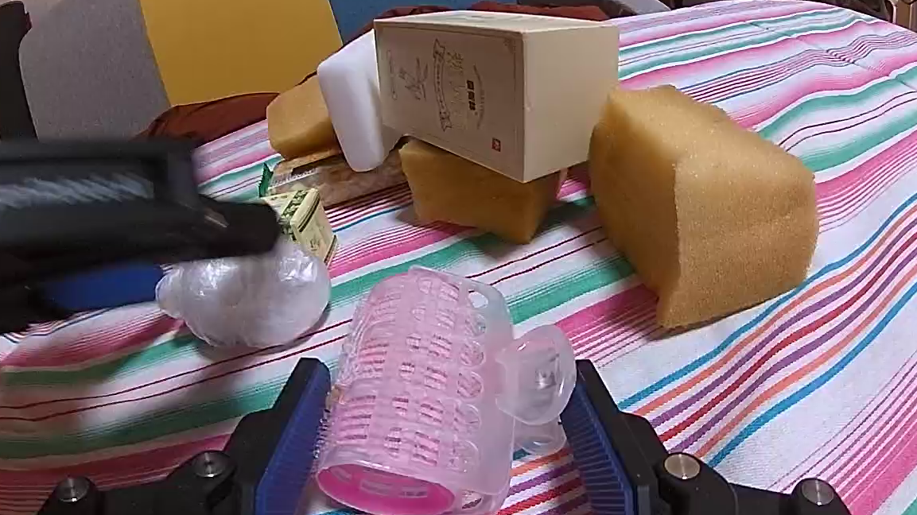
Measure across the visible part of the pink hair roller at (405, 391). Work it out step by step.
True span: about 4.6 cm
Edges: (340, 364), (515, 436)
Span in pixels = sqrt((515 - 340)^2 + (436 - 364)^2) = 189 px
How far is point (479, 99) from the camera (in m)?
0.165
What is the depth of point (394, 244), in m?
0.216
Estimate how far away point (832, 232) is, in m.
0.148
